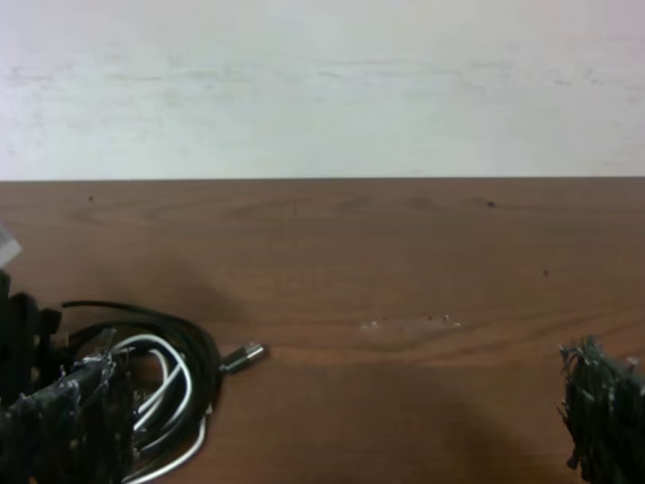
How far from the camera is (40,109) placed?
578mm

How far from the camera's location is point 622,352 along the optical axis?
313 millimetres

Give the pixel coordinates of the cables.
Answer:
[164,370]

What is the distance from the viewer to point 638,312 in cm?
35.1

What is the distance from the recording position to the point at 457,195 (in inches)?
21.71

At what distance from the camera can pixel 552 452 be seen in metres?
0.252

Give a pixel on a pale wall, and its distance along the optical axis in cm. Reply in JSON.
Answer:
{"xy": [346, 81], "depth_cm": 54.3}

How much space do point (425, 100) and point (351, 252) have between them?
0.238 meters

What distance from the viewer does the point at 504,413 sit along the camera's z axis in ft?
0.912

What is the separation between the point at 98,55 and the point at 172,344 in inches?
16.20

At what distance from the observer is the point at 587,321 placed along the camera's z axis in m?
0.345

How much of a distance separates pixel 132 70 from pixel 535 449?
576 millimetres

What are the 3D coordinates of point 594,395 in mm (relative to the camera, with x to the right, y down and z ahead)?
(51, 29, 79)

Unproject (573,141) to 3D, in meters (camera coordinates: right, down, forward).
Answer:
(0.336, -0.134, 0.565)

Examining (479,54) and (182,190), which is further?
(182,190)

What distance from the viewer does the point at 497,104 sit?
1.793ft

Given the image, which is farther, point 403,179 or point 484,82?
point 403,179

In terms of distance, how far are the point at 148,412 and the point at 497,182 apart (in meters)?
0.500

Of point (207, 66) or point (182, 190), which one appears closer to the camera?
point (207, 66)
